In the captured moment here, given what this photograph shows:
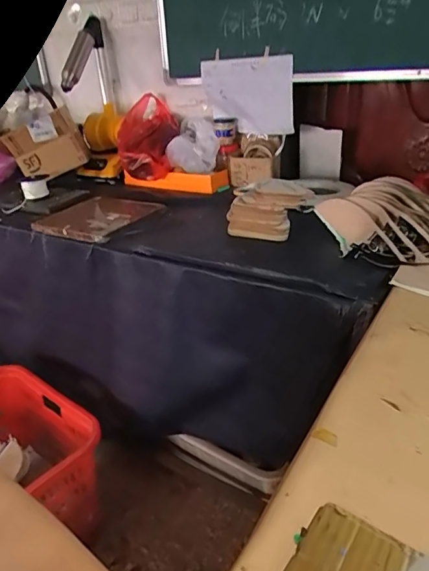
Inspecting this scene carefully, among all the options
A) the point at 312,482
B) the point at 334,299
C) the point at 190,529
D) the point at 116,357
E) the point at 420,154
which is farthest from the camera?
the point at 420,154

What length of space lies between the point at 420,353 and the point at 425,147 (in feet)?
3.247

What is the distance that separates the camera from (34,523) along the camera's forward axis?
1.021 ft

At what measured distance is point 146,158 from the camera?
1.299 m

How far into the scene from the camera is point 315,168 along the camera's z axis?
1369 mm

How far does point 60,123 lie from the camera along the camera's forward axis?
1361mm

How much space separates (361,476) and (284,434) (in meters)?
0.542

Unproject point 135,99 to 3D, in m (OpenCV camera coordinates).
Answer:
(-0.272, -0.639, 1.510)

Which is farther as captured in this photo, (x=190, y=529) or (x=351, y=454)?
(x=190, y=529)

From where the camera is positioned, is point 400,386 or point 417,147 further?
point 417,147

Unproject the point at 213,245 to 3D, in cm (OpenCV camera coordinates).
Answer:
(-0.2, -8.9, 96.3)

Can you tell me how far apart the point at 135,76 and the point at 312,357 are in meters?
1.164

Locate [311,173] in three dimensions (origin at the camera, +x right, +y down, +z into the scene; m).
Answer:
(0.307, -0.356, 1.394)

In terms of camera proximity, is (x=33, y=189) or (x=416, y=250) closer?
(x=416, y=250)

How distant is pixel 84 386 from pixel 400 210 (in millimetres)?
950

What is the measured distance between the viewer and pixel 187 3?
1.251 m

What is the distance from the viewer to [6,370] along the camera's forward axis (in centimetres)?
127.4

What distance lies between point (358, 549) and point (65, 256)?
0.903m

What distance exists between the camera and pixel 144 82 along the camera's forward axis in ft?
4.790

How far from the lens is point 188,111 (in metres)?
1.409

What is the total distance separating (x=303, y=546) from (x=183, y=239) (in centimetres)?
74.4

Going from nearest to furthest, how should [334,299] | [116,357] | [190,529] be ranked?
[334,299] → [116,357] → [190,529]

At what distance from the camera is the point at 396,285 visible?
2.286ft
